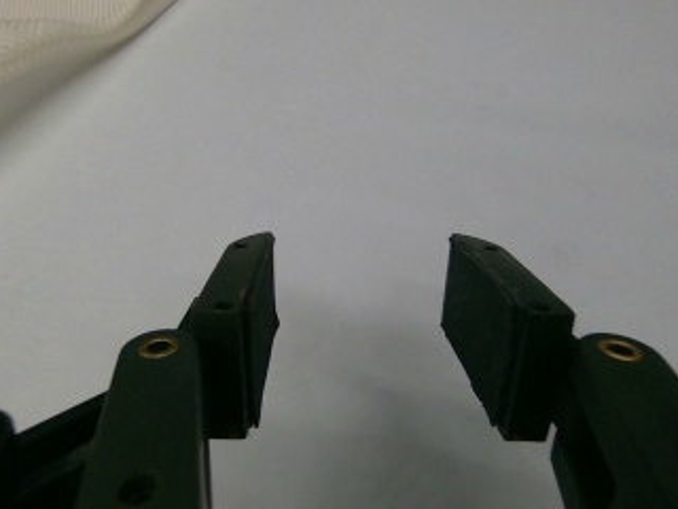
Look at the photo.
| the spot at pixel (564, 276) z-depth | 146 mm |
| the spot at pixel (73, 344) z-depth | 143 mm |
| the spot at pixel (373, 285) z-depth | 149 mm |
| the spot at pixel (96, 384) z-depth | 133 mm |
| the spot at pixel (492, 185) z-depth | 173 mm |
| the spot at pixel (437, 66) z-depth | 228 mm |
